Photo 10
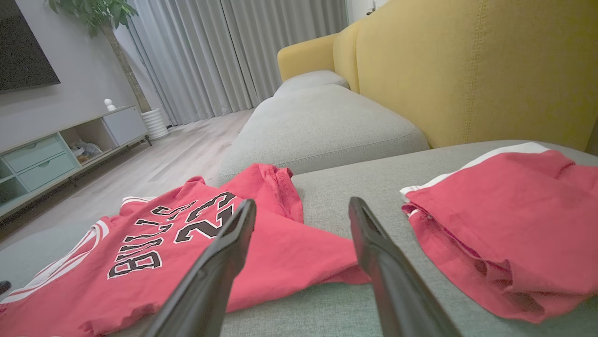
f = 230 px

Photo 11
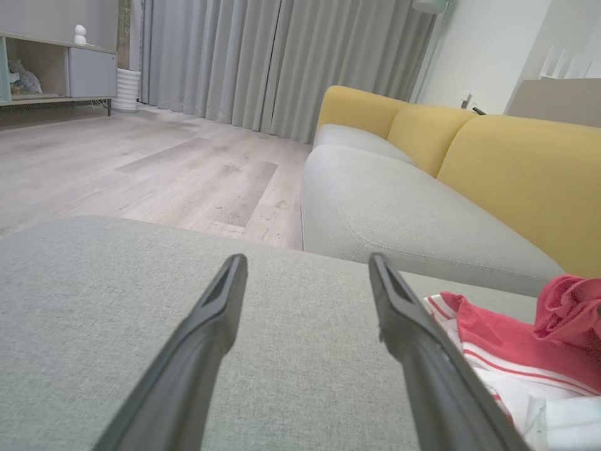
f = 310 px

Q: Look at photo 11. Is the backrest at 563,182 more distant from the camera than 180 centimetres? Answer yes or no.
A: no
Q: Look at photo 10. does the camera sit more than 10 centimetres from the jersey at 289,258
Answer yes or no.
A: yes
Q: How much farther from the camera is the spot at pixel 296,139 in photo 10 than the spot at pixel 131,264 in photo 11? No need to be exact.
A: 31 centimetres
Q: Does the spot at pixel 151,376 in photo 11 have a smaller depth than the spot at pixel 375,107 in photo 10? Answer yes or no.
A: yes
